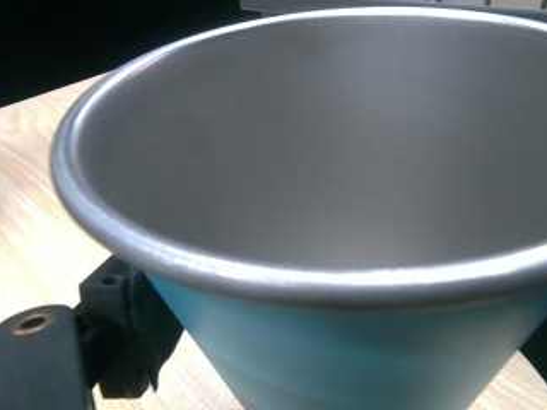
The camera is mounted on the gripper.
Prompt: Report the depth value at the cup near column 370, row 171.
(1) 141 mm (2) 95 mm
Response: 2

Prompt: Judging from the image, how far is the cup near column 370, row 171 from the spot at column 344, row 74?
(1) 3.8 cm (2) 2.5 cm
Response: 2

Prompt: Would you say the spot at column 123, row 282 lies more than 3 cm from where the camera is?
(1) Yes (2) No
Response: 1

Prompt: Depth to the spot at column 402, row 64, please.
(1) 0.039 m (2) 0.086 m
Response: 2

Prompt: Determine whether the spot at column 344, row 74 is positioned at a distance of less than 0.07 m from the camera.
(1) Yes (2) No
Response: 2

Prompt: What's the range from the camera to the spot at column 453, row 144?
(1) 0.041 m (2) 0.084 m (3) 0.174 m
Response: 2

